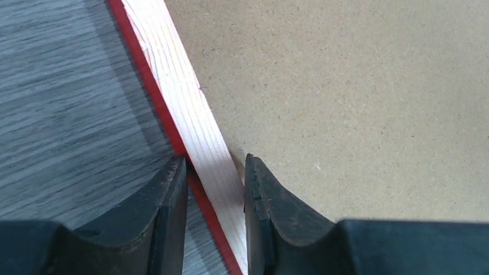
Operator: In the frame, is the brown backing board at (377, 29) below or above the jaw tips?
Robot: above
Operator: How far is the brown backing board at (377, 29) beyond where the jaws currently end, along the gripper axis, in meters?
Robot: roughly 0.076 meters
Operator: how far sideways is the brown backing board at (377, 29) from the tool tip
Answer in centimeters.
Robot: right: 8.5 centimeters
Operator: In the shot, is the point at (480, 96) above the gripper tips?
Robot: yes
